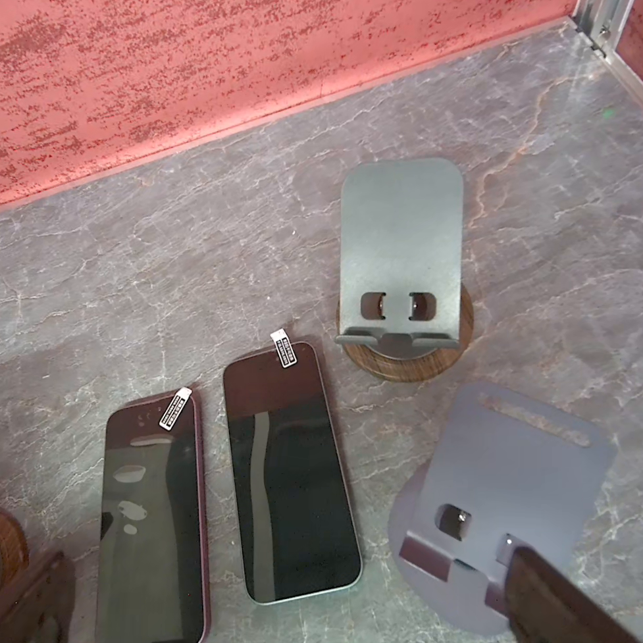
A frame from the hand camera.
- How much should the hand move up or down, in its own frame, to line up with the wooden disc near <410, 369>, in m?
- Down: 0.070 m
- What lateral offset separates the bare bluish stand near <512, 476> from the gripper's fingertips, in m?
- Right: 0.097 m
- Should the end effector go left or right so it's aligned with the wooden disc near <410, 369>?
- Right
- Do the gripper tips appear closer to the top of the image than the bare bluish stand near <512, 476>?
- No
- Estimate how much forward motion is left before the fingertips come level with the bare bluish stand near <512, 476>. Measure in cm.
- About 7.4 cm
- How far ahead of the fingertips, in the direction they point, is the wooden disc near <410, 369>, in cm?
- About 18.8 cm
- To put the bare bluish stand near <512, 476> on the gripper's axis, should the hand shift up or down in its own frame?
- Down
